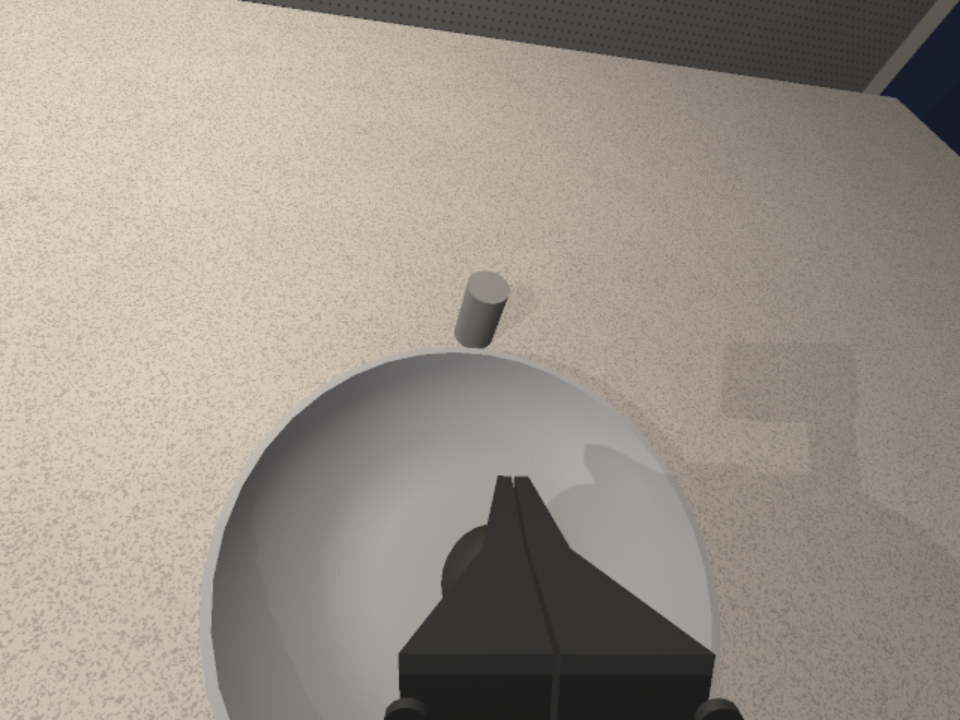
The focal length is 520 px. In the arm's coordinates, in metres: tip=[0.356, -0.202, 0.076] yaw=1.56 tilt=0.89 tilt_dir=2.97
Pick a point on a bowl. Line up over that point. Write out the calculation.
Bowl: pixel (393, 510)
Going straight down, the gripper lands at: (473, 541)
Offset right in the image ≈ -0.026 m
Offset up in the image ≈ 0.020 m
Image right, in the arm's axes = (cos(yaw), sin(yaw)) = (cos(1.56), sin(1.56)) = (0.011, 1.000)
Image up, in the arm's axes = (-sin(yaw), cos(yaw)) = (-1.000, 0.011)
Move = offset right × image right + offset up × image up = -0.026 × (0.011, 1.000) + 0.020 × (-1.000, 0.011) = (-0.020, -0.026) m
New position = tip + move = (0.356, -0.202) + (-0.020, -0.026) = (0.336, -0.228) m
Length of the move = √((-0.020)² + (-0.026)²) = 0.033 m
Lined up before the move (within 0.02 m)? 0.033 ≥ 0.02, so no
